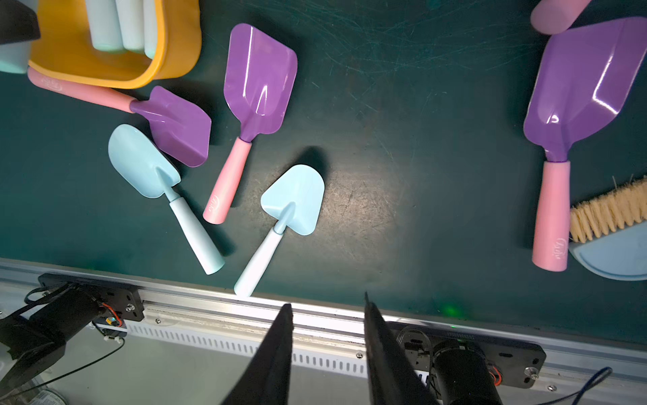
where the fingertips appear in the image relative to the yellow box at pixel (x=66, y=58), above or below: below
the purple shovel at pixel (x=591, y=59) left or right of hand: right
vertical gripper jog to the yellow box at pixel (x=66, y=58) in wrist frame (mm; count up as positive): 97
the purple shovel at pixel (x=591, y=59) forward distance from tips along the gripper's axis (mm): 141
